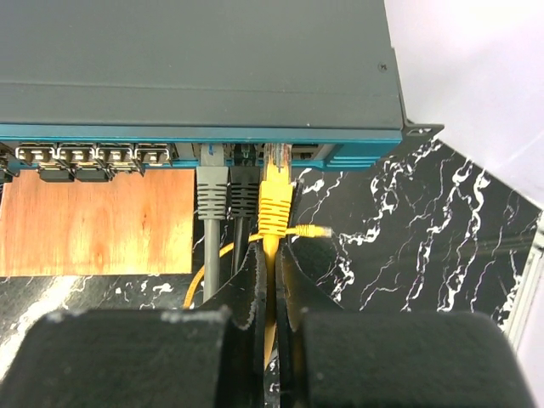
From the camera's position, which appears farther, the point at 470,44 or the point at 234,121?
the point at 470,44

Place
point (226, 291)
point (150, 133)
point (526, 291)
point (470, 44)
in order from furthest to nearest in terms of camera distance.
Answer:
1. point (526, 291)
2. point (470, 44)
3. point (150, 133)
4. point (226, 291)

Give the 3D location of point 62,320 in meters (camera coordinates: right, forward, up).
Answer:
(-0.022, 0.034, -0.012)

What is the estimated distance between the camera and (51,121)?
122mm

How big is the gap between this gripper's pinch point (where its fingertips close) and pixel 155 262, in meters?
0.30

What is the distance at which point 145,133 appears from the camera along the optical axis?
12.8cm

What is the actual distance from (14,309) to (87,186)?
162 mm

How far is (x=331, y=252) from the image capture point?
1.537 feet

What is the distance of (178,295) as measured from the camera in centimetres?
41.8

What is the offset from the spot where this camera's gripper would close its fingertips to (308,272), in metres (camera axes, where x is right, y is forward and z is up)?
(0.047, 0.307, -0.069)

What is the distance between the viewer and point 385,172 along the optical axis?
513 mm

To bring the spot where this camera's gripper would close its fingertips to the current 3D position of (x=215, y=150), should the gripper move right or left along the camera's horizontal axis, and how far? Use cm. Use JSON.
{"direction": "left", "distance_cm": 2.4}

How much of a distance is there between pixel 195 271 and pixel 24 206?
21.7cm

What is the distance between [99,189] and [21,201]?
0.288ft

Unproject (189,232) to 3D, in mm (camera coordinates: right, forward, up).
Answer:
(-110, 425, -32)

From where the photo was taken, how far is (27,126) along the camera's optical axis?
0.398ft

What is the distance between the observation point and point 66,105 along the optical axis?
0.408 ft

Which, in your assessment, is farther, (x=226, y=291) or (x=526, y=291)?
(x=526, y=291)

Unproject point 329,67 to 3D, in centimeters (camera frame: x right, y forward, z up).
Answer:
(2.4, 14.6, 6.2)

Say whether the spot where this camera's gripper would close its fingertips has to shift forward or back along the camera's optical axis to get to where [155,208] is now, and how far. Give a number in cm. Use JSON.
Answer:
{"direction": "forward", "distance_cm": 27.3}

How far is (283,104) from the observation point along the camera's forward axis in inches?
5.47

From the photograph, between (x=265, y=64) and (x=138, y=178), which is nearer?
(x=265, y=64)

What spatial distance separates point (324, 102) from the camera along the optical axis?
142 millimetres

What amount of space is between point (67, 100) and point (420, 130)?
14.6 cm

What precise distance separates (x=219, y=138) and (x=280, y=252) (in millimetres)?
51

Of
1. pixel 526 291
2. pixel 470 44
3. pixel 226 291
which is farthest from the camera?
pixel 526 291

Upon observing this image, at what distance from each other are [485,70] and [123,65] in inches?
17.08
